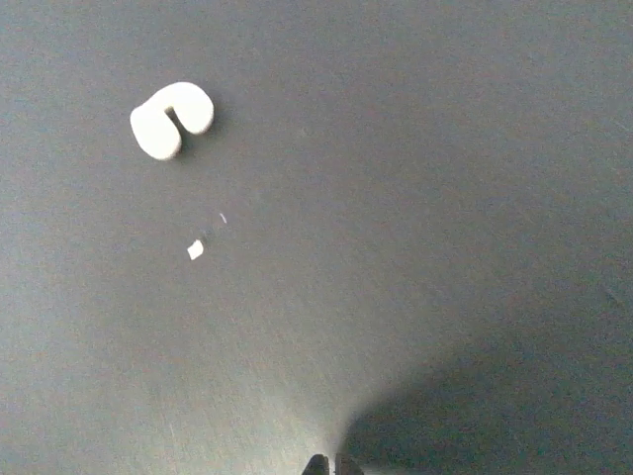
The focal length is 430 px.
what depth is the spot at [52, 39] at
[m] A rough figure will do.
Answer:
~0.19 m
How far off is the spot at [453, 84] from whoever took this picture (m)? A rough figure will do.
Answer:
~0.12 m
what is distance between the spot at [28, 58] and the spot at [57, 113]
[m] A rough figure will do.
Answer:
~0.04 m
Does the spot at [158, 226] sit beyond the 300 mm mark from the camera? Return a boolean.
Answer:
false
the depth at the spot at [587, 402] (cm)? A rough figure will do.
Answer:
~10 cm
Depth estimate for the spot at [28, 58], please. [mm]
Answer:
~191 mm
